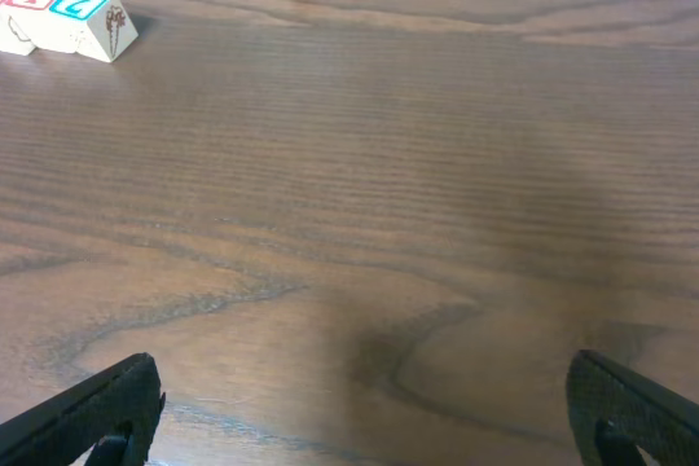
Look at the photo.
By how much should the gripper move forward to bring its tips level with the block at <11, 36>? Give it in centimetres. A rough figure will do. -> 22 cm
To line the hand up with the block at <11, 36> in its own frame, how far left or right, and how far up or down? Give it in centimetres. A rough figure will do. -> 22 cm to the left; 7 cm up
